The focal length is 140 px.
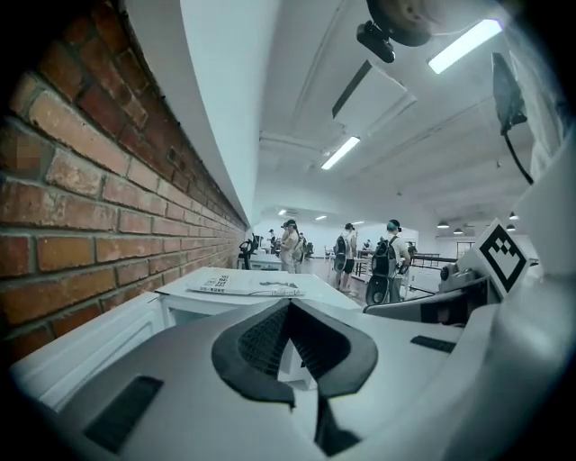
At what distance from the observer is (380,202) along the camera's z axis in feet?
10.92

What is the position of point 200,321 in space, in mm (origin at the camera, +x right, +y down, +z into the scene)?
(-52, 52, 62)

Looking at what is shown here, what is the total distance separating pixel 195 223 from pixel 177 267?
0.23 meters

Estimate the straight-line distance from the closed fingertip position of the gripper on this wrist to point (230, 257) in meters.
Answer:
1.60

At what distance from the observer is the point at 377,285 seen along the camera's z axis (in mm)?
1789

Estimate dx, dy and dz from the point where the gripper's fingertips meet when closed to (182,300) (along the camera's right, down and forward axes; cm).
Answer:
(-22.0, 8.1, 9.9)

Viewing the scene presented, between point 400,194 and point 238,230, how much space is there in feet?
14.62

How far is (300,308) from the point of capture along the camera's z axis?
0.09m

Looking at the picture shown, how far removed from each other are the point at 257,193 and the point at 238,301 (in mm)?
3259

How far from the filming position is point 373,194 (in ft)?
10.89

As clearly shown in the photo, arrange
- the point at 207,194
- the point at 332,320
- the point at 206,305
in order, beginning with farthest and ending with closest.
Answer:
the point at 207,194 > the point at 206,305 > the point at 332,320

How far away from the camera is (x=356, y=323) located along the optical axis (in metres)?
0.06

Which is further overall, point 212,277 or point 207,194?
point 207,194

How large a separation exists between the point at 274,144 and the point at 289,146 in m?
0.27

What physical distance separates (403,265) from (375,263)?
0.44 metres

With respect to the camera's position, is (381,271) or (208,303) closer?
(208,303)

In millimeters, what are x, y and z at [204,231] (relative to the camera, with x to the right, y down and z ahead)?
(-483, 1, 696)

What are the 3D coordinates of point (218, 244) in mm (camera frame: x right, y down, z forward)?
(-561, 99, 985)

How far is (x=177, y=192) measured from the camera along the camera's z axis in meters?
0.40

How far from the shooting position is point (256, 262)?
2.36 m

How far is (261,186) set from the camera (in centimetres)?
323.4

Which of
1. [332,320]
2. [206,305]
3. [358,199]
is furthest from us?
[358,199]

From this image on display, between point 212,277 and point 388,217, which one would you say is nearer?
point 212,277

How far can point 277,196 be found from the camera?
3.25 m

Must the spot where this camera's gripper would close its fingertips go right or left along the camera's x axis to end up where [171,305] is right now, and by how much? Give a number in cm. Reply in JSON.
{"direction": "left", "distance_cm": 24.8}

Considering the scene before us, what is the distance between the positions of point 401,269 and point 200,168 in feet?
8.27

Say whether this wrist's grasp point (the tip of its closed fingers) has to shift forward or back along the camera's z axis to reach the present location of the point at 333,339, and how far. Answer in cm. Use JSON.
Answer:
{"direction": "back", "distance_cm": 5.0}
